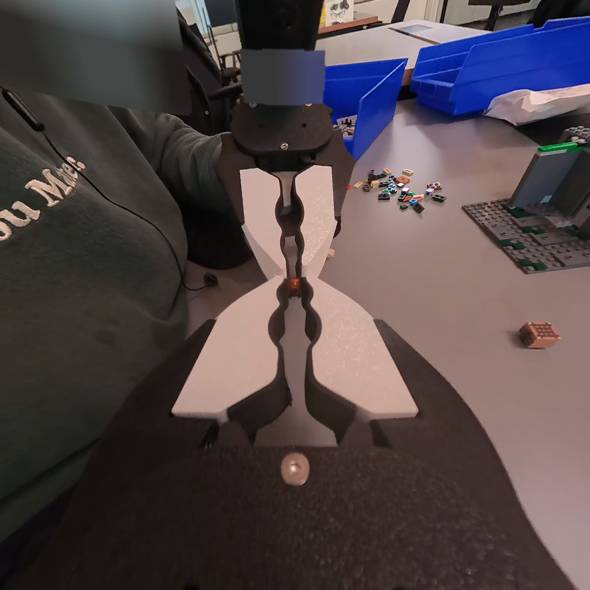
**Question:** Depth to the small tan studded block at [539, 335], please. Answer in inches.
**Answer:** 7.4 inches

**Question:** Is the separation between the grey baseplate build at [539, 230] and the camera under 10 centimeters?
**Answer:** nope

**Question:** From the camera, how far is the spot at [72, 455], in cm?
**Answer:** 16.4 centimeters

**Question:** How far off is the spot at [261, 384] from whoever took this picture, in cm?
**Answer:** 7.1 centimeters

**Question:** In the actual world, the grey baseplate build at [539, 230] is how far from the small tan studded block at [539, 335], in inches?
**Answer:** 6.2 inches

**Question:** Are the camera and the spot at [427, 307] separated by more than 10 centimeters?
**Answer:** yep

